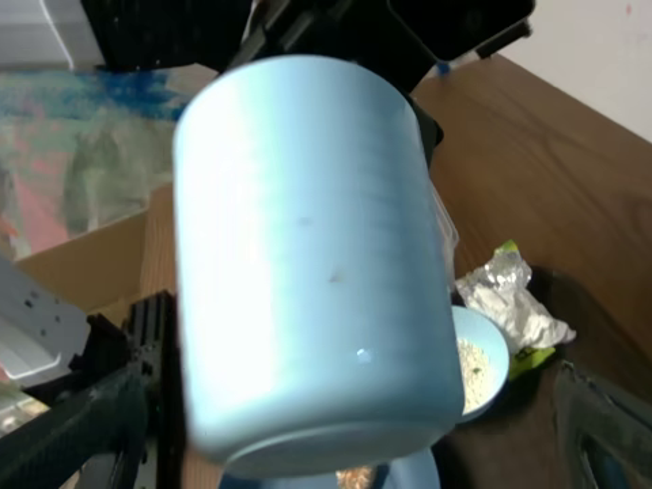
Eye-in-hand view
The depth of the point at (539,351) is 42.5cm.
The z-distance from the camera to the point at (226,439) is 7.7cm.
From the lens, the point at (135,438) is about 8.2cm away.
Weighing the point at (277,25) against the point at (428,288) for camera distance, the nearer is the point at (428,288).
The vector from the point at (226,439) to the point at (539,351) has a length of 42.4cm.
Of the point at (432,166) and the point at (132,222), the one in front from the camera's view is the point at (432,166).
